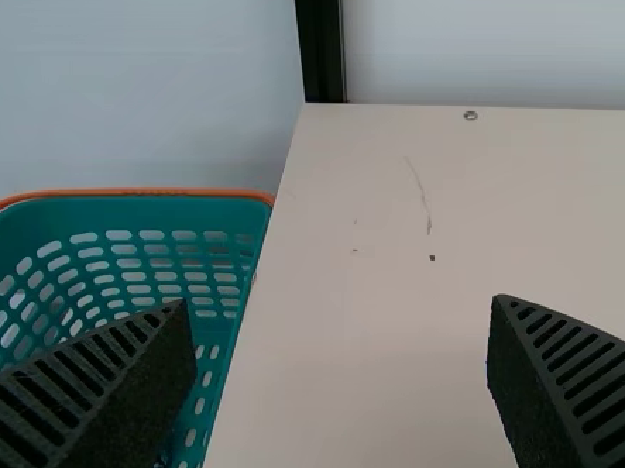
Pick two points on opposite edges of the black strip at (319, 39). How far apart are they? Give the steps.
Real span ≈ 4.0 cm
Opposite edges: (299, 40), (342, 38)
Span in pixels = √((342 − 299)² + (40 − 38)²) = 43 px
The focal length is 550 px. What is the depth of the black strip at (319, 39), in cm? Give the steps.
Depth = focal length × real span ÷ span in pixels = 550 × 4.0 ÷ 43 = 51.2 cm
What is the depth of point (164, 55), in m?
0.58
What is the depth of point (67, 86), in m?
0.61
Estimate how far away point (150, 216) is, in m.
0.56
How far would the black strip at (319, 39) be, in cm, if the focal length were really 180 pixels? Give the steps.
Depth = focal length × real span ÷ span in pixels = 180 × 4.0 ÷ 43 = 16.7 cm
